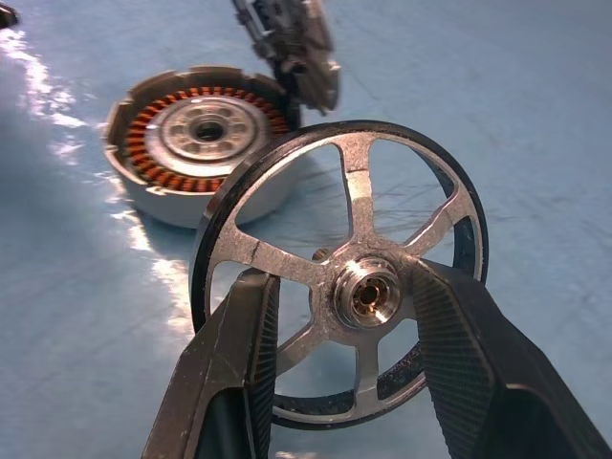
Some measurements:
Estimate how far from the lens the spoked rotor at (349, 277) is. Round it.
Around 0.09 meters.

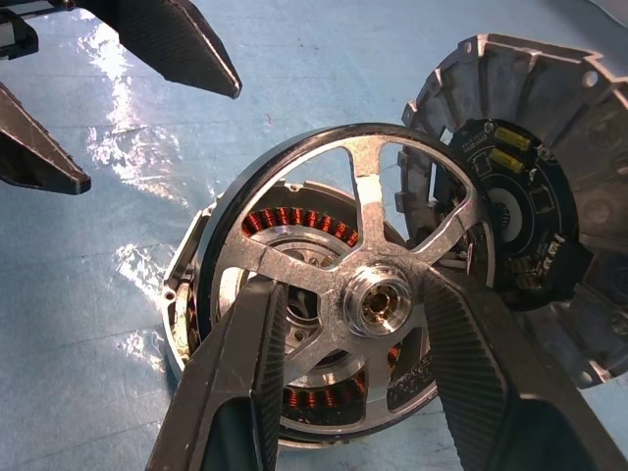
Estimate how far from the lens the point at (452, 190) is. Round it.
Around 0.11 meters.

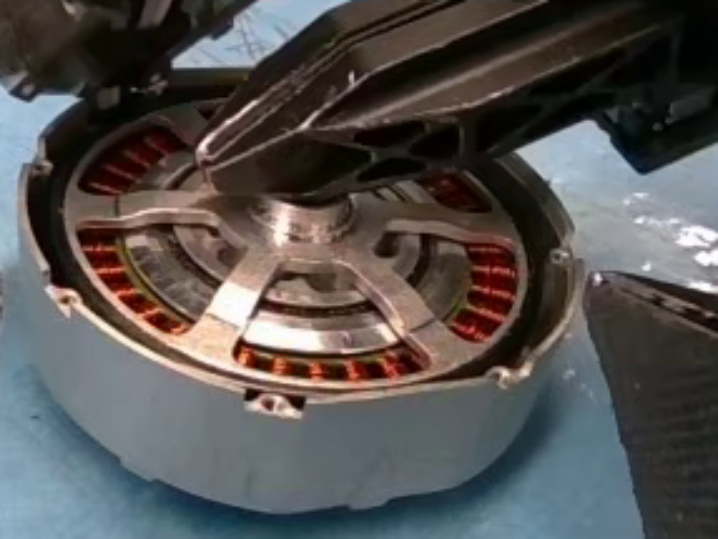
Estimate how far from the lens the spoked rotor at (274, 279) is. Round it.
Around 0.16 meters.

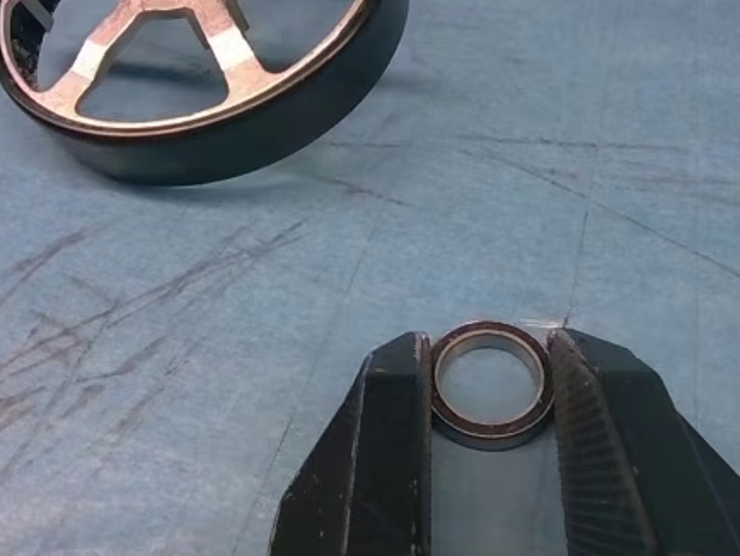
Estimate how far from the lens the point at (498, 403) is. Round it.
Around 0.10 meters.

